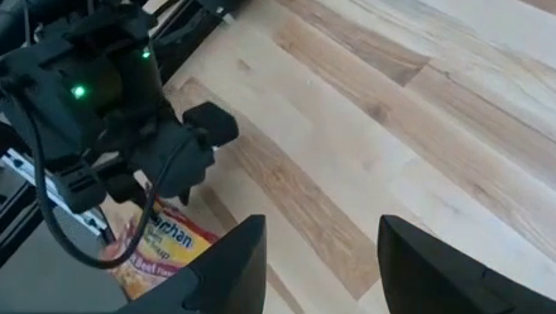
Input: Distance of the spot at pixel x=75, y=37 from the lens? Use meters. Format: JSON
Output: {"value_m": 0.292}
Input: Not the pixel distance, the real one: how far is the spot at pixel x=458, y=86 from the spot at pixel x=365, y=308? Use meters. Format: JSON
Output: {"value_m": 0.223}
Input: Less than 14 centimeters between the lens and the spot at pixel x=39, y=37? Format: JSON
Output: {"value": false}
